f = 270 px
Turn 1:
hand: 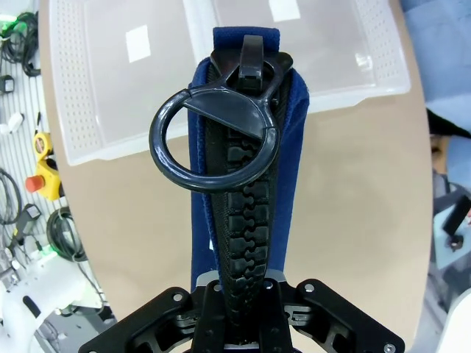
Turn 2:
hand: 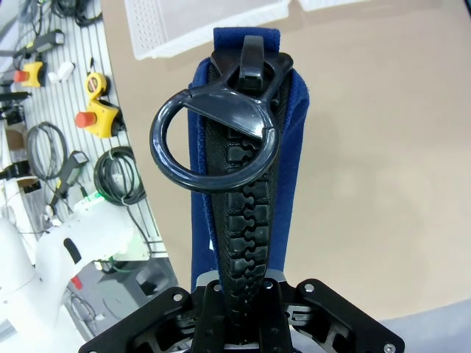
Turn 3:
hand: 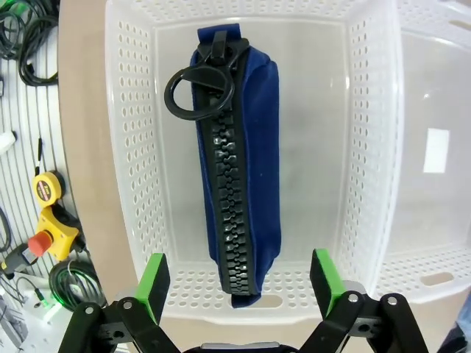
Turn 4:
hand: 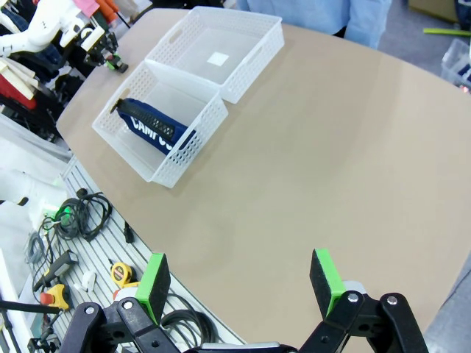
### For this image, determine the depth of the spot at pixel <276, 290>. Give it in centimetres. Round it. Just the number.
39

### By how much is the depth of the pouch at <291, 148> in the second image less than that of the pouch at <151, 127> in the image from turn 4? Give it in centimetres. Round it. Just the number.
37

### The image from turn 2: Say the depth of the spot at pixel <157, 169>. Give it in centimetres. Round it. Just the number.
44

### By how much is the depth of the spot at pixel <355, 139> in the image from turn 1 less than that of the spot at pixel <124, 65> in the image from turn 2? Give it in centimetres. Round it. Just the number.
8

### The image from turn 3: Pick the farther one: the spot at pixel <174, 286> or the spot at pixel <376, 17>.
spot at pixel <174, 286>

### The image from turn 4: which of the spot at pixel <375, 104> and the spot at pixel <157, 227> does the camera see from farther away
spot at pixel <157, 227>

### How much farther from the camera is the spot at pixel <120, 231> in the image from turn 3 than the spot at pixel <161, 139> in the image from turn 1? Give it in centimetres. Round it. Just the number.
22

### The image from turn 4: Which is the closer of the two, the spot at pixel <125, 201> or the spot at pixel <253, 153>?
spot at pixel <253, 153>

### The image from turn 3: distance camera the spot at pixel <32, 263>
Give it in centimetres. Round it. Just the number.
46

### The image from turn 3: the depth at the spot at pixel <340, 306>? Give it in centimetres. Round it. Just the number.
9

